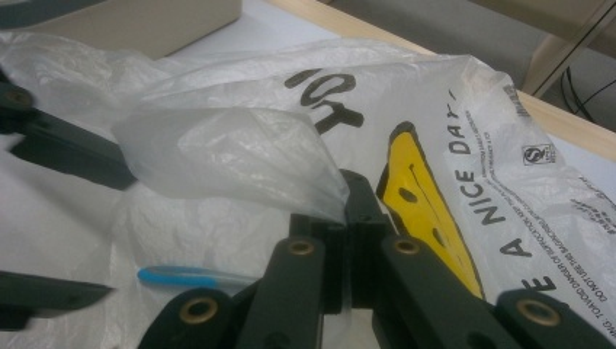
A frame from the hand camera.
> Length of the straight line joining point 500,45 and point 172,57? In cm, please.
About 209.5 centimeters.
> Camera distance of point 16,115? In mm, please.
The depth is 92 millimeters.
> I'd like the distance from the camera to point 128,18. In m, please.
I'd estimate 0.253 meters.
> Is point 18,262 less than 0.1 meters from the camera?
nope
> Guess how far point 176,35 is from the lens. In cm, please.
That's 30.6 centimeters.
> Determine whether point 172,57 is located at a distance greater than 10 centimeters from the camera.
yep
